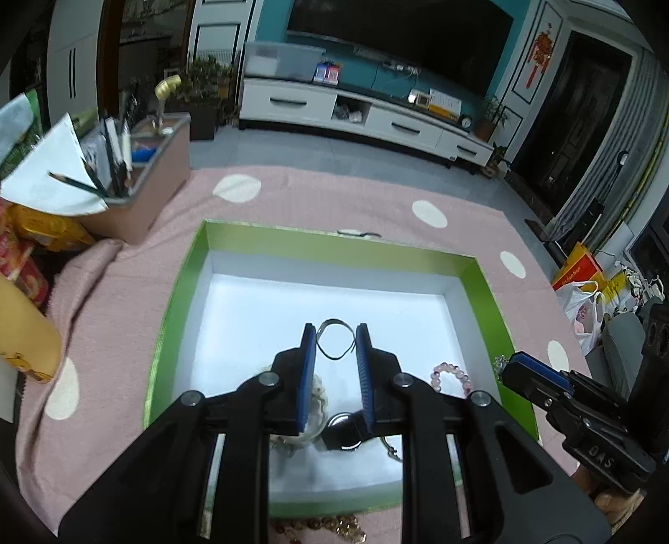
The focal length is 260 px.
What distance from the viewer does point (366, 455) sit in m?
0.165

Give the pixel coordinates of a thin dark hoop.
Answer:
[335,344]

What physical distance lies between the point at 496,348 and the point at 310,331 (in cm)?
19.5

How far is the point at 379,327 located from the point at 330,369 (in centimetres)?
7.0

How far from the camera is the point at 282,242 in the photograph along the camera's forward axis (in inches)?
8.56

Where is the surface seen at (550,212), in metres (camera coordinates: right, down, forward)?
(2.111, -0.516, 1.813)

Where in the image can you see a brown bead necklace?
(330, 525)

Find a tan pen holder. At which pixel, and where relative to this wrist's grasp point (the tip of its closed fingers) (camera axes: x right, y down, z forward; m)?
[159, 188], offset (-0.222, -0.131, 0.130)

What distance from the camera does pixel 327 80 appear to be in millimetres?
1373

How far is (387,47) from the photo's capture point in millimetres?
1314

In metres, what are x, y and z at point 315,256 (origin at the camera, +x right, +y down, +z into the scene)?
(-0.017, -0.008, 0.234)

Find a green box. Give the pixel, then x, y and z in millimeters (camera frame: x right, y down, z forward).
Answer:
(184, 293), at (-109, 21, 164)

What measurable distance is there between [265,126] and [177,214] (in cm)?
153.4

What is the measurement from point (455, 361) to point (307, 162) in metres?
1.351

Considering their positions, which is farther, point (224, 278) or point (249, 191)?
point (249, 191)

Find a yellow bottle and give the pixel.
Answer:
(21, 335)

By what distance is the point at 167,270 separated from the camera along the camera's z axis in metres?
0.233

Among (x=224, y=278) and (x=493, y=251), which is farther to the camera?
(x=493, y=251)

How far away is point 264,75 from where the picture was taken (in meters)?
1.225

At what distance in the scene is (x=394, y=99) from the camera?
1.569 metres

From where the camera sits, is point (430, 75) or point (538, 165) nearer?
point (430, 75)

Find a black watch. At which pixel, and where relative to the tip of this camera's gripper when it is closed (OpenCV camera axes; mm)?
(343, 431), offset (6, 72, 9)

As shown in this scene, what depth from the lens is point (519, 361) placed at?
0.405ft
